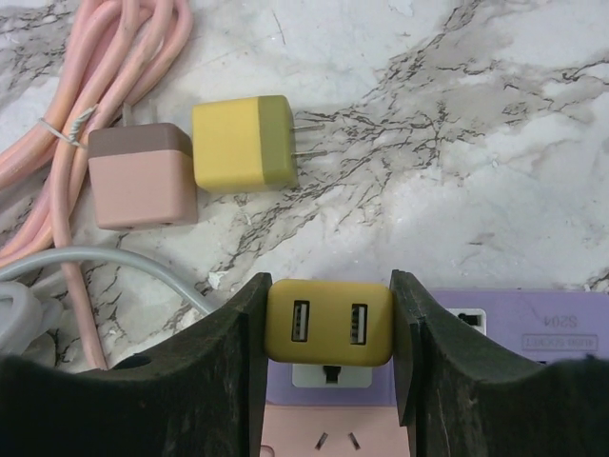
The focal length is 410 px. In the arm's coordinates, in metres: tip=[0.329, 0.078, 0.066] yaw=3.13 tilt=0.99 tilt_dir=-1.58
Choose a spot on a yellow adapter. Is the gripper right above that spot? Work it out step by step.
Yellow adapter: at (328, 318)
Going straight down, the gripper lands at: (334, 282)
Error right in the image ≈ -0.001 m
Error up in the image ≈ -0.011 m
Image right, in the arm's axes = (cos(yaw), sin(yaw)) = (cos(3.13), sin(3.13)) = (-1.000, 0.012)
Image up, in the arm's axes = (-sin(yaw), cos(yaw)) = (-0.012, -1.000)
Move = error right × image right + error up × image up = -0.001 × (-1.000, 0.012) + (-0.011) × (-0.012, -1.000) = (0.001, 0.011) m
Goal = tip + move = (0.329, 0.078) + (0.001, 0.011) = (0.330, 0.089) m
Length of the move = √(0.001² + 0.011²) = 0.011 m
Lined up (within 0.02 m)? 0.011 < 0.02, so yes
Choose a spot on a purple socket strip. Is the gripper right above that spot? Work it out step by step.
Purple socket strip: at (553, 326)
Going straight down, the gripper lands at: (334, 282)
Error right in the image ≈ 0.095 m
Error up in the image ≈ -0.021 m
Image right, in the arm's axes = (cos(yaw), sin(yaw)) = (cos(3.13), sin(3.13)) = (-1.000, 0.012)
Image up, in the arm's axes = (-sin(yaw), cos(yaw)) = (-0.012, -1.000)
Move = error right × image right + error up × image up = 0.095 × (-1.000, 0.012) + (-0.021) × (-0.012, -1.000) = (-0.095, 0.022) m
Goal = tip + move = (0.329, 0.078) + (-0.095, 0.022) = (0.234, 0.100) m
Length of the move = √((-0.095)² + 0.022²) = 0.098 m
Lined up (within 0.02 m)? 0.098 ≥ 0.02, so no
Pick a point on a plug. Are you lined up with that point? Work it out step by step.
Plug: at (141, 154)
Going straight down, the gripper lands at: (334, 282)
Error right in the image ≈ -0.089 m
Error up in the image ≈ 0.057 m
Image right, in the arm's axes = (cos(yaw), sin(yaw)) = (cos(3.13), sin(3.13)) = (-1.000, 0.012)
Image up, in the arm's axes = (-sin(yaw), cos(yaw)) = (-0.012, -1.000)
Move = error right × image right + error up × image up = -0.089 × (-1.000, 0.012) + 0.057 × (-0.012, -1.000) = (0.088, -0.058) m
Goal = tip + move = (0.329, 0.078) + (0.088, -0.058) = (0.417, 0.020) m
Length of the move = √(0.088² + (-0.058)²) = 0.105 m
Lined up (within 0.02 m)? 0.105 ≥ 0.02, so no
